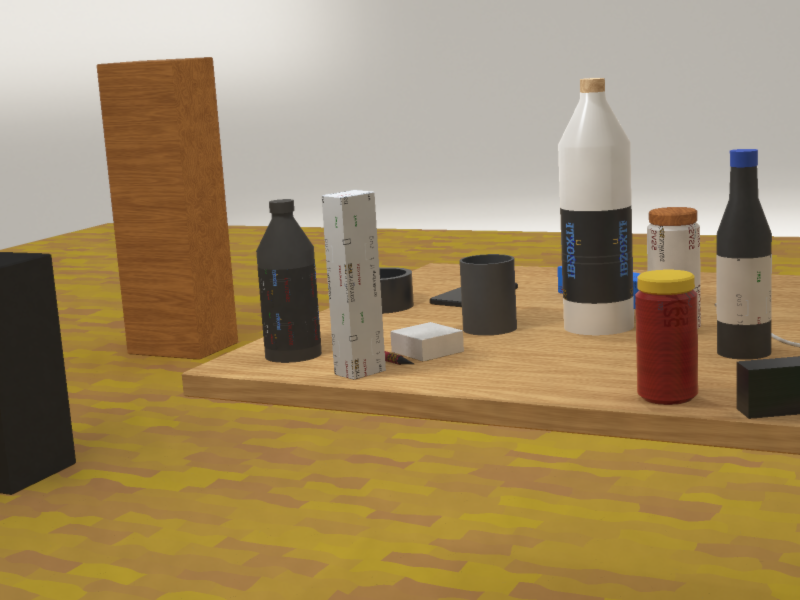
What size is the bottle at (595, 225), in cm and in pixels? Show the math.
Physical size: about 31.2 cm
Edges: (592, 78), (598, 334)
Size in pixels = sqrt((598 - 592)^2 + (334 - 78)^2) = 256 px
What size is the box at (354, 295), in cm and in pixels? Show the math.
Physical size: about 21.1 cm
Edges: (347, 191), (361, 377)
Size in pixels = sqrt((361 - 347)^2 + (377 - 191)^2) = 187 px
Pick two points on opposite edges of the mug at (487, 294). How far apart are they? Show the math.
Physical size: about 6.8 cm
Edges: (461, 296), (515, 293)
Size in pixels = sqrt((515 - 461)^2 + (296 - 293)^2) = 54 px
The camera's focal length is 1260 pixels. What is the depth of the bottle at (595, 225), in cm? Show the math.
Distance = focal length * physical size / size in pixels = 1260 * 31.2 / 256 = 153.6 cm
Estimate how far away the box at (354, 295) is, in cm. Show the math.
Distance = focal length * physical size / size in pixels = 1260 * 21.1 / 187 = 142.2 cm
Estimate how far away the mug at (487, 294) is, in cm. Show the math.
Distance = focal length * physical size / size in pixels = 1260 * 6.8 / 54 = 158.7 cm
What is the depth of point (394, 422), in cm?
351.1
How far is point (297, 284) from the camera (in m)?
1.50
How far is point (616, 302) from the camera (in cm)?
155.3
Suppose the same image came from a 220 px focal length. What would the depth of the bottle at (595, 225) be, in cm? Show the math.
Distance = focal length * physical size / size in pixels = 220 * 31.2 / 256 = 26.8 cm
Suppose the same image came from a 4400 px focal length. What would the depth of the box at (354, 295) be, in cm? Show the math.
Distance = focal length * physical size / size in pixels = 4400 * 21.1 / 187 = 496.5 cm
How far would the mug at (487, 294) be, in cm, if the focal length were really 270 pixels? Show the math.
Distance = focal length * physical size / size in pixels = 270 * 6.8 / 54 = 34.0 cm
